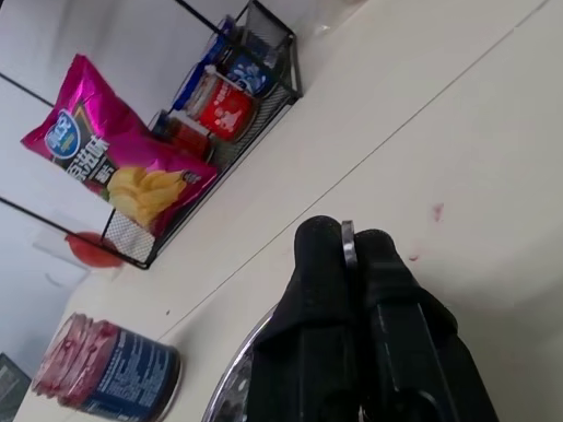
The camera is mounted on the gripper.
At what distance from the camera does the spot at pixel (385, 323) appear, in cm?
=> 6.5
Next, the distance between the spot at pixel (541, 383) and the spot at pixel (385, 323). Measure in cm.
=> 7.7
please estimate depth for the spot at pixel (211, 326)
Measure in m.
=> 0.307
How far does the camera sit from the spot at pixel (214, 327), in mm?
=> 303
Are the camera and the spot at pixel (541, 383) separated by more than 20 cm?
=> nope
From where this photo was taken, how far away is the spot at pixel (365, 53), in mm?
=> 342
